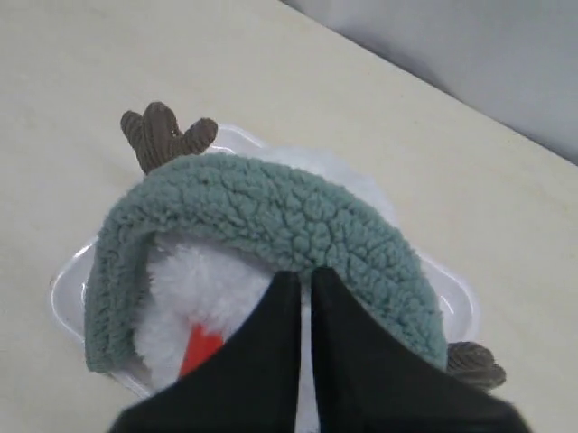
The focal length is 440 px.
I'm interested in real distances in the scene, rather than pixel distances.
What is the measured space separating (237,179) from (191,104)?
0.265 m

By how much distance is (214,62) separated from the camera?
41.1cm

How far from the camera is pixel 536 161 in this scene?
40.4 centimetres

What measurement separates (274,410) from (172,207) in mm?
102

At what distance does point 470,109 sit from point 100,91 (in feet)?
1.097

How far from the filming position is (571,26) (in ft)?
1.028

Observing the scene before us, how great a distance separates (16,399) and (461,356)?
0.270 m

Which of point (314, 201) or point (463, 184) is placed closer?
point (314, 201)

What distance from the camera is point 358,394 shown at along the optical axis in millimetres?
60

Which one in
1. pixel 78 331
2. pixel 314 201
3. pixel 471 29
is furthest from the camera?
pixel 471 29

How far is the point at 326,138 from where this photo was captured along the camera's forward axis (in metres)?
0.390

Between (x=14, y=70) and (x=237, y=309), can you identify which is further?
(x=14, y=70)

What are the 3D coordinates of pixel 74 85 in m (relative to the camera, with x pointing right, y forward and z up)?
(-0.183, 0.385, 0.098)

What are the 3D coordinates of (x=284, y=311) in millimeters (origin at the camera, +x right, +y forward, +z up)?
(-1, 92, -23)

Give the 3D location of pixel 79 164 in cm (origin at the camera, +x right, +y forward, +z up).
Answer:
(-16.6, 35.5, 2.7)

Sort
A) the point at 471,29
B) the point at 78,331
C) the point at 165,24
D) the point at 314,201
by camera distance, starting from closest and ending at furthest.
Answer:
the point at 314,201
the point at 78,331
the point at 471,29
the point at 165,24

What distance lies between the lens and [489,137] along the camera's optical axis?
40.9 cm

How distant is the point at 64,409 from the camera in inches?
11.21

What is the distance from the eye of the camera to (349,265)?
14.0cm

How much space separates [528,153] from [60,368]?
413 millimetres

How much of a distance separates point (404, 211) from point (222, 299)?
0.245 meters

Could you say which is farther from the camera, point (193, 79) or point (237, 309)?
point (193, 79)

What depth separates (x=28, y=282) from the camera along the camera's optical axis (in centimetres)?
31.5
